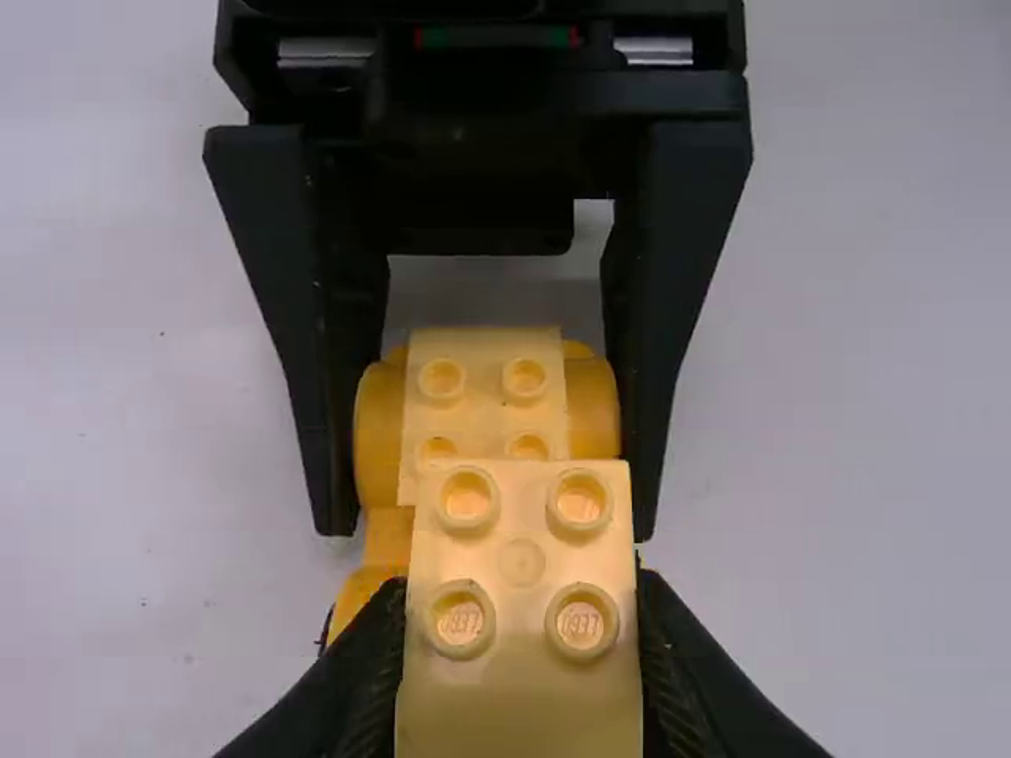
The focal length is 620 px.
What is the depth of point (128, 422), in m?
0.162
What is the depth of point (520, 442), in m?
0.116
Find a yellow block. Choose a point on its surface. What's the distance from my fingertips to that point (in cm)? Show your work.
Where the fingertips would meet: pixel (522, 608), depth ≈ 9.5 cm
Yellow block: pixel (522, 648), depth ≈ 8.2 cm
Forward = object depth − fingertip depth = 8.2 − 9.5 = -1.3 cm
Right of the fingertips ≈ 0.0 cm
Down from the fingertips ≈ 0.1 cm
Distance = √(forward² + right² + down²) = √((-1.3)² + 0.0² + 0.1²) = 1.3 cm
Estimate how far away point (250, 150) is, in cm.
10.7
